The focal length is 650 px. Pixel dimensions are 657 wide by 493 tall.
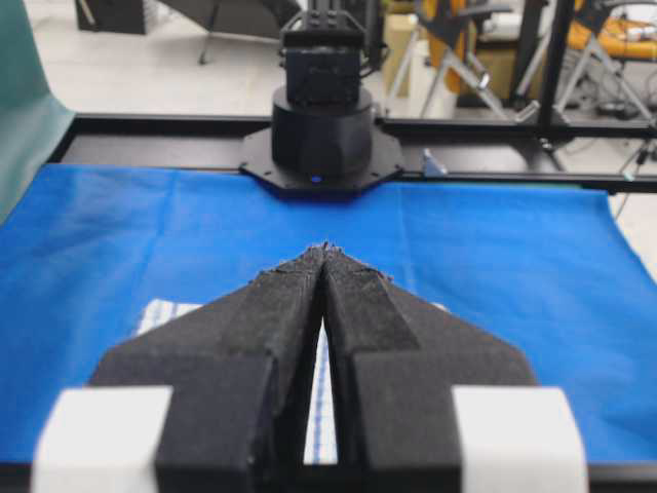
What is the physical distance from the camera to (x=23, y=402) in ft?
0.293

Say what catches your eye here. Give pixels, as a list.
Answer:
- towel (162, 311)
